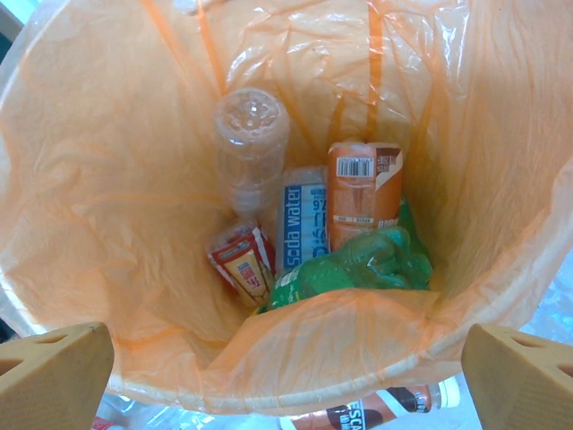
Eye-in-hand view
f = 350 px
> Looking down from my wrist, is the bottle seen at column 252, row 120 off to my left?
yes
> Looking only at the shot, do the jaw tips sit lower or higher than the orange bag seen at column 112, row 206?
lower
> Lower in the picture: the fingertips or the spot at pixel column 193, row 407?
the spot at pixel column 193, row 407
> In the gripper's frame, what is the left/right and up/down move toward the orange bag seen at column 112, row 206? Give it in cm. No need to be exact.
left: 12 centimetres, then down: 3 centimetres
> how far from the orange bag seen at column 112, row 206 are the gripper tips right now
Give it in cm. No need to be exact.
roughly 19 centimetres
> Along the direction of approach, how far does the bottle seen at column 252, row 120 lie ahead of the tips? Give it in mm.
roughly 205 millimetres
